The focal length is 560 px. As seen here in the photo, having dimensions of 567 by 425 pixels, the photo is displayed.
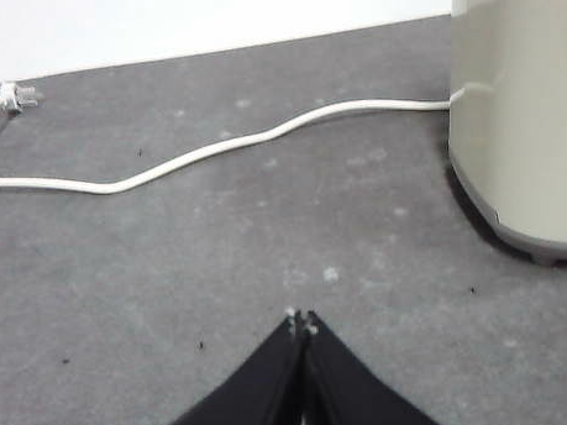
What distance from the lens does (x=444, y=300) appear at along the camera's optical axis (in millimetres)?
299

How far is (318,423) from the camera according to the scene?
9.9cm

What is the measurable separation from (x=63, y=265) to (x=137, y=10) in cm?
45.0

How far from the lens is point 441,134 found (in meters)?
0.459

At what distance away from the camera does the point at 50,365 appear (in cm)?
30.8

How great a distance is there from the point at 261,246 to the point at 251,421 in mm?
286

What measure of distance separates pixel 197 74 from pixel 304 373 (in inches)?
24.00

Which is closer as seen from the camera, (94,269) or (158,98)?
(94,269)

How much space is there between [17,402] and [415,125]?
1.168ft

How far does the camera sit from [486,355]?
10.42 inches

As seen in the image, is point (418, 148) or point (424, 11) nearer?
point (418, 148)

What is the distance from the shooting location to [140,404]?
0.276 metres

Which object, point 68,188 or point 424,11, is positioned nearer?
point 68,188

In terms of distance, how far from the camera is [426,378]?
0.850ft

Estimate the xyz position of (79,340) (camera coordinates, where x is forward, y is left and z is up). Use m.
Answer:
(0.321, 0.115, -0.072)

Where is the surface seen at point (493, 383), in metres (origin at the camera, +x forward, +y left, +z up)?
(0.251, -0.095, -0.077)

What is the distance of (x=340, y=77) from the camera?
0.602 m
